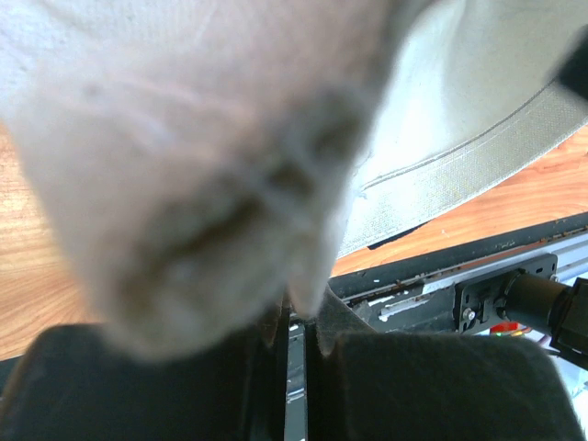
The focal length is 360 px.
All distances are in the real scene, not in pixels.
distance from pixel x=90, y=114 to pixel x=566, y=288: 47.6 cm
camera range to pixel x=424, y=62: 15.7 cm
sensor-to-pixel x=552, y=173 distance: 45.6 cm
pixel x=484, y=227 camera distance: 40.8 cm
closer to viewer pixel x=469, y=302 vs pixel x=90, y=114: Pixel x=90, y=114
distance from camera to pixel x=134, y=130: 19.6 cm
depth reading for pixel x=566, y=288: 39.4 cm
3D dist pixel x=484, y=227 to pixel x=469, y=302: 8.9 cm
